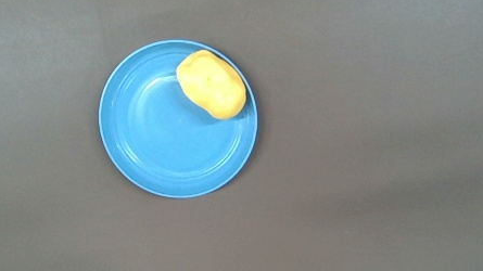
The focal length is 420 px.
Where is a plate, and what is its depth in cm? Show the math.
Pixel: (160, 149)
Opposite edges: (99, 119), (257, 119)
Span in pixels = 257 - 99 = 158 px
Physical span ≈ 20.4 cm
Distance = focal length × physical span / span in pixels = 420 × 20.4 / 158 = 54.2 cm
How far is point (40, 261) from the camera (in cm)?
60.2
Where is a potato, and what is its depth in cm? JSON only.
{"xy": [211, 85], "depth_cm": 48.7}
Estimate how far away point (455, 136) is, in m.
0.55
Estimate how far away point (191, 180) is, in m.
0.56
